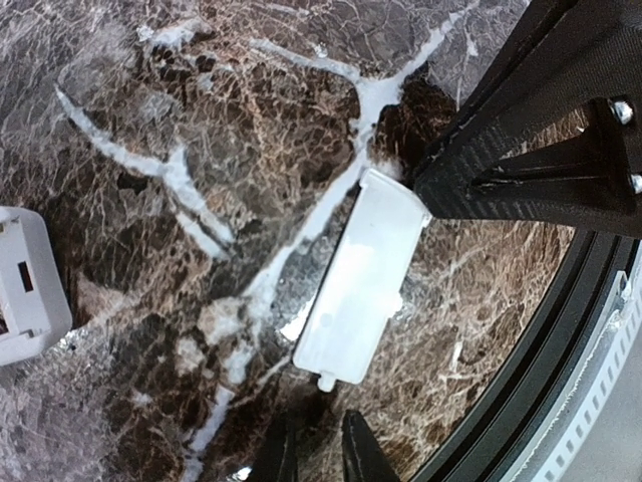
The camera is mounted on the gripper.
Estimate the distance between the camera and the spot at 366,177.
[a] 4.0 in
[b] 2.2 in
[a] 4.0 in
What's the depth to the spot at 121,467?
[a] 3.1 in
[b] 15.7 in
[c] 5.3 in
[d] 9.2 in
[a] 3.1 in
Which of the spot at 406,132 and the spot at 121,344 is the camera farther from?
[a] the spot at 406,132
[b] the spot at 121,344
[a] the spot at 406,132
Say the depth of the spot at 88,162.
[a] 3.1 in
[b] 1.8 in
[a] 3.1 in
